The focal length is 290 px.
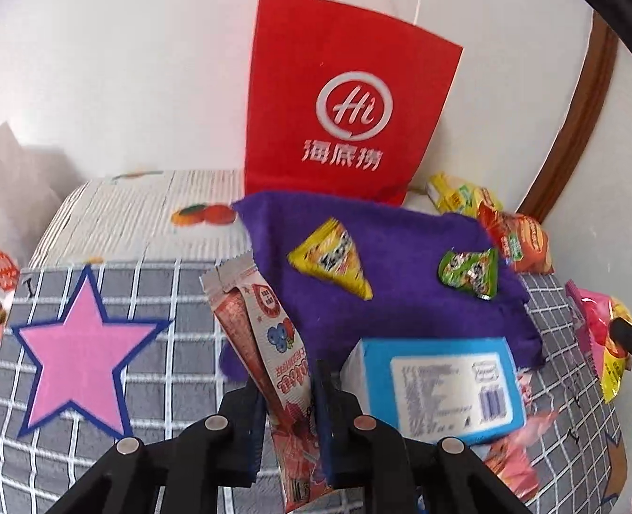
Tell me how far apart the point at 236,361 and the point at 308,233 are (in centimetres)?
18.0

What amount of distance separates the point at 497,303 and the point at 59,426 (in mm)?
502

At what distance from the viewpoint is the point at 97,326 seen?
8.14 inches

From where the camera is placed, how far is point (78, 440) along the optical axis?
0.133 metres

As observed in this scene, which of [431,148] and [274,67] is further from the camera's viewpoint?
[431,148]

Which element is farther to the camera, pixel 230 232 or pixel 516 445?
pixel 230 232

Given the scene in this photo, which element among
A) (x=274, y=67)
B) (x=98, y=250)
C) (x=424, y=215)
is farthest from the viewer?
(x=424, y=215)

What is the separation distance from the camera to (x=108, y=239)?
28.3 centimetres

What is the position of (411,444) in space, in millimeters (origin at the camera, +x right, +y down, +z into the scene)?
(28, 51, 66)

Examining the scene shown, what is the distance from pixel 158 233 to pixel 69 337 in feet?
0.523

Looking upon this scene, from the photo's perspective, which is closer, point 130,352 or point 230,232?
point 130,352

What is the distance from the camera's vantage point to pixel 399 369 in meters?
0.184

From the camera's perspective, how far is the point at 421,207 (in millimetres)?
475

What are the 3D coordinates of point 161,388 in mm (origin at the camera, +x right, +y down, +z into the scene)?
(-122, 102, 189)

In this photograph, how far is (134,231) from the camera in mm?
300

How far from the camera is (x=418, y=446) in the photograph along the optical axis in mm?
66

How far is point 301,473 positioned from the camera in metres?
0.091

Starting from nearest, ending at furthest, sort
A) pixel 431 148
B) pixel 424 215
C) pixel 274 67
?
1. pixel 274 67
2. pixel 424 215
3. pixel 431 148

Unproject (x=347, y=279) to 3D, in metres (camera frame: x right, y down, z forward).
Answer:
(0.031, 0.022, 0.281)

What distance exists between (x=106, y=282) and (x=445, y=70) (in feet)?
1.427

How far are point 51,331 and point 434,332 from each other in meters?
0.396

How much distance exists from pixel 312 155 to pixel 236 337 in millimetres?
288

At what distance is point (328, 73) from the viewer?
255 millimetres
